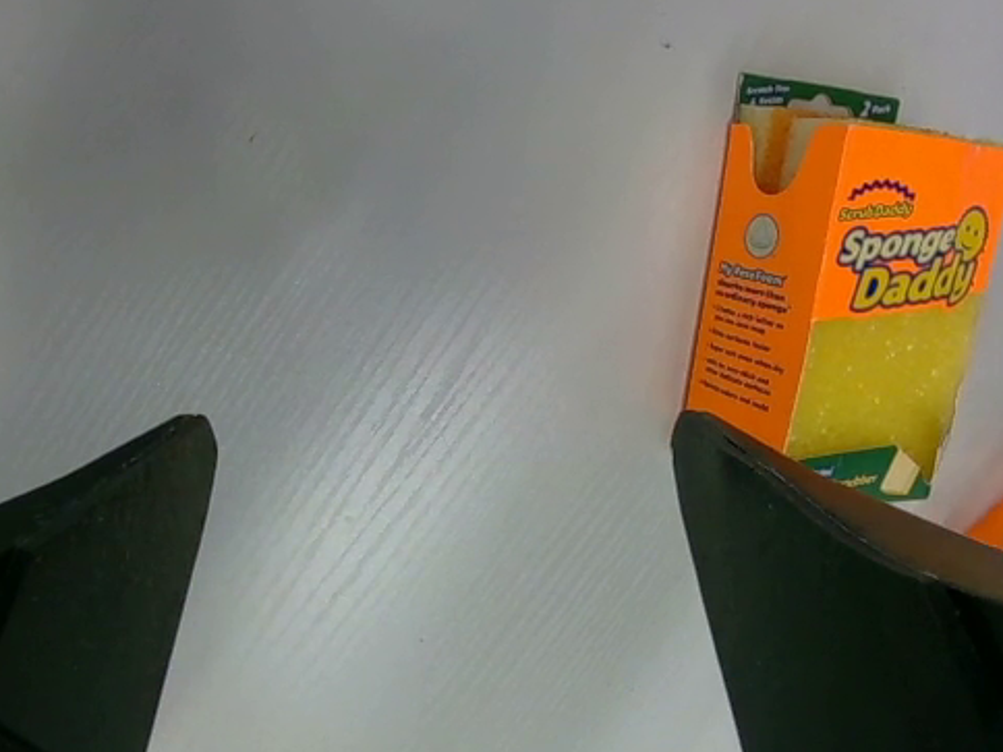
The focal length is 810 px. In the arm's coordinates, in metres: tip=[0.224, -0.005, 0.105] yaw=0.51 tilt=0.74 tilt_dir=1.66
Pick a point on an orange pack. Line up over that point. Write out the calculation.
Orange pack: at (854, 241)
Where the gripper would land: (331, 336)
Error right in the image ≈ 0.141 m
Error up in the image ≈ 0.027 m
Image right, in the arm's axes = (cos(yaw), sin(yaw)) = (cos(0.51), sin(0.51)) = (0.873, 0.488)
Image up, in the arm's axes = (-sin(yaw), cos(yaw)) = (-0.488, 0.873)
Move = error right × image right + error up × image up = 0.141 × (0.873, 0.488) + 0.027 × (-0.488, 0.873) = (0.110, 0.092) m
Target = tip + move = (0.224, -0.005) + (0.110, 0.092) = (0.334, 0.087) m
Length of the move = √(0.110² + 0.092²) = 0.143 m
Lined up to begin with (within 0.02 m)? 0.143 ≥ 0.02, so no
